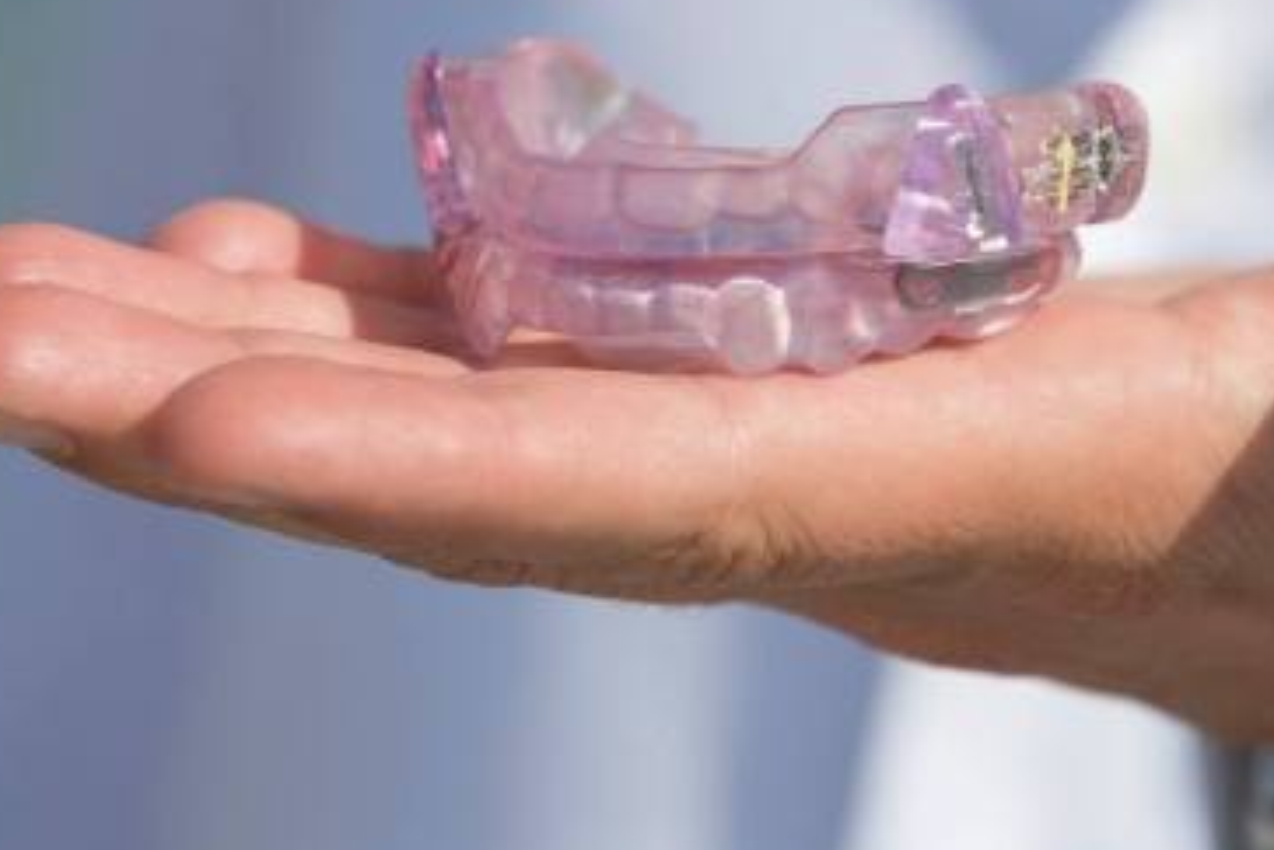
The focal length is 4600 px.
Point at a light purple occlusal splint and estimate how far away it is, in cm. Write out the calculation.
Pixel: (747, 215)
Edge pixels: (432, 208), (1118, 215)
Apparent span = sqrt((1118 - 432)^2 + (215 - 208)^2) = 686 px
True span: about 5.8 cm
Depth = focal length * true span / apparent span = 4600 * 5.8 / 686 = 38.9 cm
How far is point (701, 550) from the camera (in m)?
0.340
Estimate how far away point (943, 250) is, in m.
0.378
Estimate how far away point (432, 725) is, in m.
0.476
